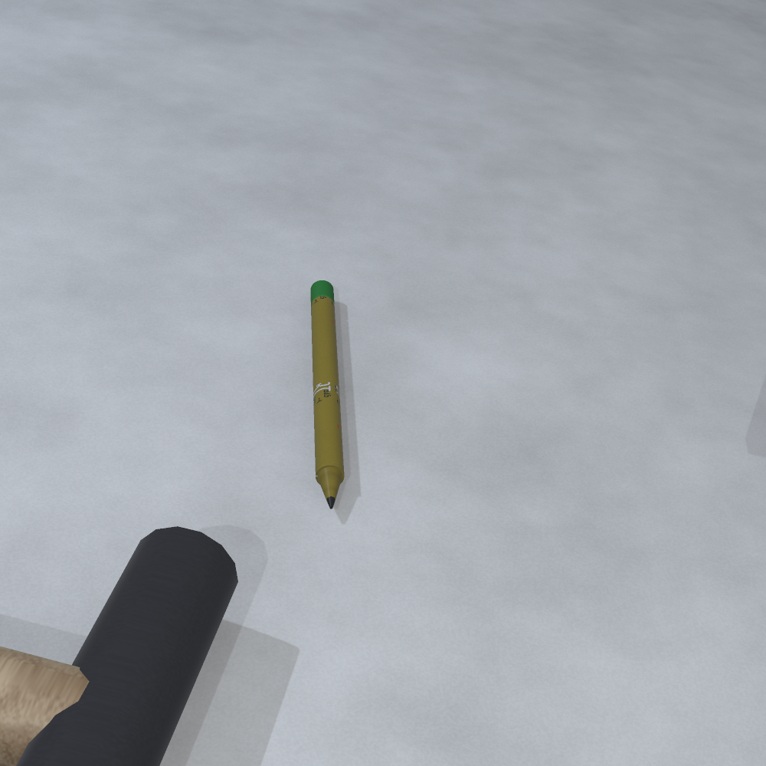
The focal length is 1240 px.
closer one (the spot at pixel x=158, y=744, the pen near x=326, y=392) = The spot at pixel x=158, y=744.
nearer item, the spot at pixel x=286, y=616 vs the spot at pixel x=151, y=741 = The spot at pixel x=151, y=741.
the spot at pixel x=109, y=574 distance to camera = 32.3 centimeters.
measured depth of the spot at pixel x=90, y=750 = 24.5 centimeters.
the spot at pixel x=146, y=633 depth (from camera) = 27.2 centimeters.
distance from camera to the spot at pixel x=175, y=614 = 28.0 centimeters.
measured distance the pen near x=326, y=392 to the spot at pixel x=286, y=616 = 9.3 centimeters.
